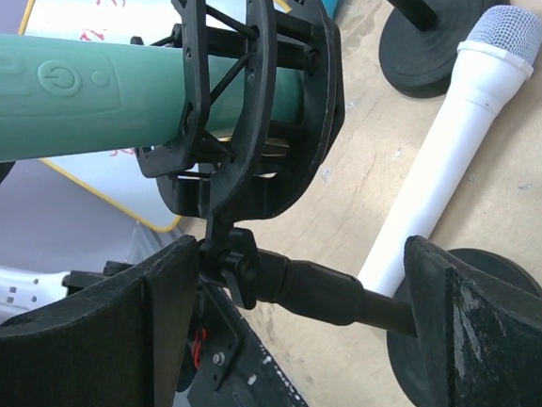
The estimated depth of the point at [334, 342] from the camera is 34.2 cm.
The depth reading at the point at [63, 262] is 72.2 cm.
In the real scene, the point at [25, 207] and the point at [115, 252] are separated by 16.3 cm, point to point.
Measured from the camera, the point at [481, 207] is 26.5 cm away.
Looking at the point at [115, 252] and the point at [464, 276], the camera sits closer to the point at [464, 276].
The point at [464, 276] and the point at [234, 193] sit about 7.0 cm from each other.
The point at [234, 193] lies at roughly 12.9 cm from the camera.
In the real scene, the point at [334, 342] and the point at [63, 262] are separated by 55.4 cm, point to point.
